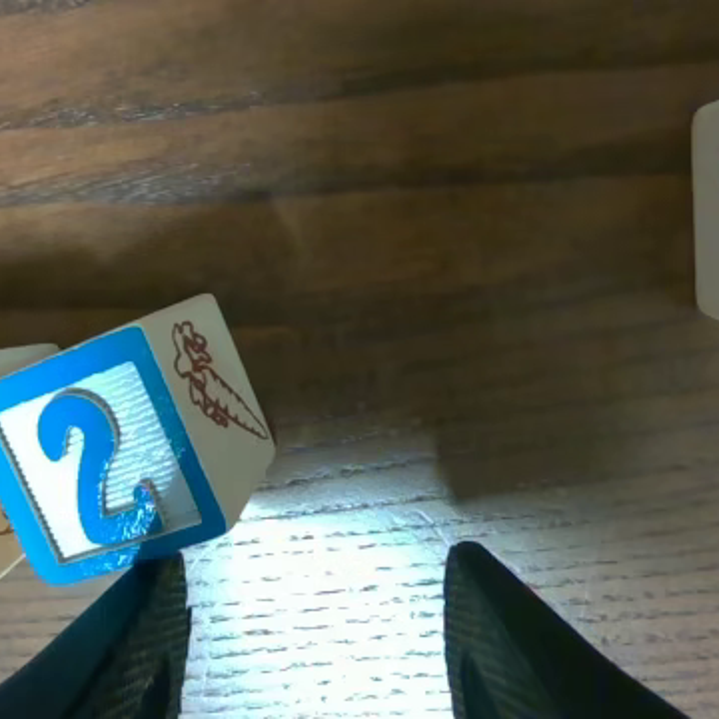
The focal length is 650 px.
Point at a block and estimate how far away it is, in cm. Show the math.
Pixel: (120, 432)
Opposite edges: (82, 345), (168, 554)
Span in the image = sqrt((168 - 82)^2 + (554 - 345)^2) = 226 px
Actual span: about 2.9 cm
Distance = focal length * actual span / span in the image = 650 * 2.9 / 226 = 8.3 cm
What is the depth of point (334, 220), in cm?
10.2
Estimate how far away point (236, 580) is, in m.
0.12
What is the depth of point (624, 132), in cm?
9.2
